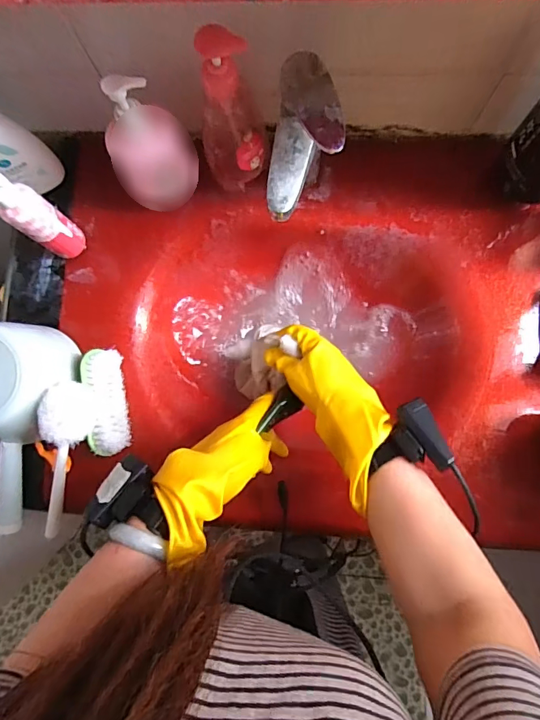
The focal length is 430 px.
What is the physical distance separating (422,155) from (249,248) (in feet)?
0.92

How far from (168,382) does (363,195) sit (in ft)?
1.22

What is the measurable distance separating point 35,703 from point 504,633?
1.004ft

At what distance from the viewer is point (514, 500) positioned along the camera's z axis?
1.691ft

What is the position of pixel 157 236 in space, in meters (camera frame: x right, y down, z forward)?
(-0.153, -0.167, 0.582)

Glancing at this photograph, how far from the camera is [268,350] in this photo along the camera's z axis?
54.2 centimetres

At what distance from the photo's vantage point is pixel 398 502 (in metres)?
0.39

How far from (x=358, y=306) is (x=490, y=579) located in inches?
15.84

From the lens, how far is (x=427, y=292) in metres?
0.59

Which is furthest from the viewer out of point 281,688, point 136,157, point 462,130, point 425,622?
point 462,130

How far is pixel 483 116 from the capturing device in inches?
21.25

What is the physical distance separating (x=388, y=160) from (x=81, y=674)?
64.6 cm

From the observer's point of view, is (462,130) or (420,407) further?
(462,130)

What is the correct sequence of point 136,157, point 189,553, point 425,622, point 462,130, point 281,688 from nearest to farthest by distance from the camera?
point 281,688 < point 425,622 < point 189,553 < point 136,157 < point 462,130

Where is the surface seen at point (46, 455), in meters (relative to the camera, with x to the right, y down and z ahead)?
(-0.288, 0.124, 0.554)

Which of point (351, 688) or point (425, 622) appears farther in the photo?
point (425, 622)

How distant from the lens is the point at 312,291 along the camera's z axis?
64.9 centimetres

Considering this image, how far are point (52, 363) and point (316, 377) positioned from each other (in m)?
0.31

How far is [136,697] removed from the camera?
7.82 inches

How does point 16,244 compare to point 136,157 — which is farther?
point 16,244

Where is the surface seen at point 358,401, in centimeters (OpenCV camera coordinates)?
(9.0, 4.3, 44.2)

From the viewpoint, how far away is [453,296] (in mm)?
569

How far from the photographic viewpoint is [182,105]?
512mm
